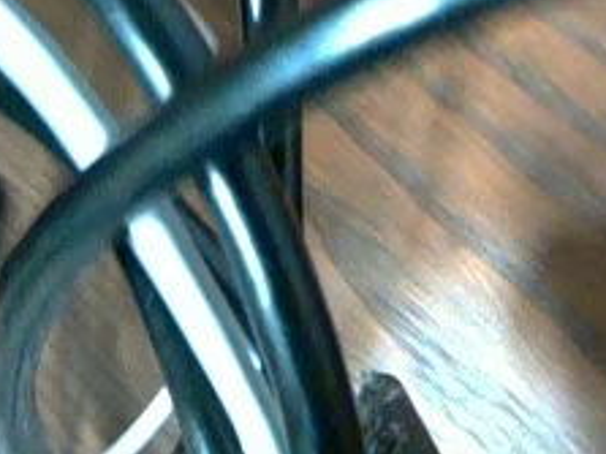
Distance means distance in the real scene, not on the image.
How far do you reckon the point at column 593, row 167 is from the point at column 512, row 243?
about 17 mm
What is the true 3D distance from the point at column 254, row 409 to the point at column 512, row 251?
about 74 mm
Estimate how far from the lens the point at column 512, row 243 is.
about 140 mm
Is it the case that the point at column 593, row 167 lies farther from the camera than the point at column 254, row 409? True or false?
true
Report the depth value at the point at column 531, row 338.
about 138 mm
